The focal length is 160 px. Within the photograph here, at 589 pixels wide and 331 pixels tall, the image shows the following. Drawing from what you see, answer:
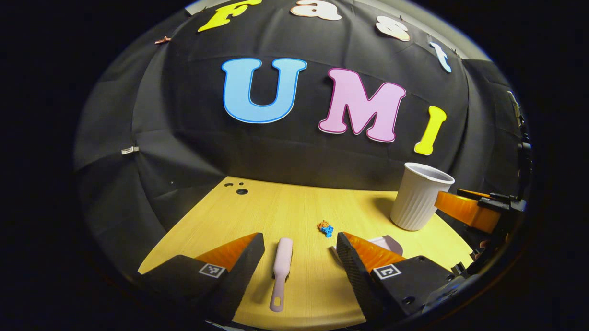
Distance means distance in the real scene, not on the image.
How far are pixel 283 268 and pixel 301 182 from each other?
500 mm

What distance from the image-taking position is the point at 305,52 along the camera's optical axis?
435 mm

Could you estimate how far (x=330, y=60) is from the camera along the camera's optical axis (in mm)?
445

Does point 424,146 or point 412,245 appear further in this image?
point 424,146

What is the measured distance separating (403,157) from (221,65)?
0.939 meters

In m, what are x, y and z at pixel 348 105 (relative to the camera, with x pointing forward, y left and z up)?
(0.522, -0.207, 0.261)

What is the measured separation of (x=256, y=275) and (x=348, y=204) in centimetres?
49.4

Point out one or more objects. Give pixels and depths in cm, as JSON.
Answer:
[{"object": "pink broom", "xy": [281, 272], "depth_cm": 24.7}, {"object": "wooden desktop", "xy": [279, 211], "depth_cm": 55.0}]

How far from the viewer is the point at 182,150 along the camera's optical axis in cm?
64.2

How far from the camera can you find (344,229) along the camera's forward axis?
0.470 meters

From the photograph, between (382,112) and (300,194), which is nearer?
(382,112)

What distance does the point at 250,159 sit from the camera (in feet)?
2.233

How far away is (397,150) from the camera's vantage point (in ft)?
1.915

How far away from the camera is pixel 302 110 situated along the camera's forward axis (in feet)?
1.821

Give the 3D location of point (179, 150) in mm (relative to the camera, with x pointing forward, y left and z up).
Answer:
(633, 599, 86)

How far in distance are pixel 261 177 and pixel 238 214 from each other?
0.878 feet

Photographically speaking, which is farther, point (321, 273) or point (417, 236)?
point (417, 236)

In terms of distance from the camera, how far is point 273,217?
513mm
